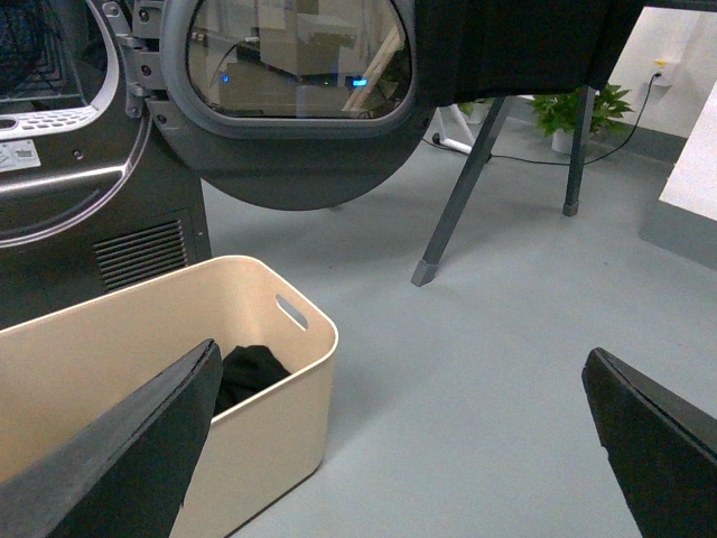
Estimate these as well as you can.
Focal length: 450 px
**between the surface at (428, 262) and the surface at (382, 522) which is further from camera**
The surface at (428, 262) sits farther back.

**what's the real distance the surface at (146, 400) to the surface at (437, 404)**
Close to 75.1cm.

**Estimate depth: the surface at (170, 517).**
8.0cm or so.

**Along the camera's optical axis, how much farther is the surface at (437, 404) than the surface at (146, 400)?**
Depth difference is 70.2cm.

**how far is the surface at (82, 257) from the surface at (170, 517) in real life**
About 79.1cm, straight-line.

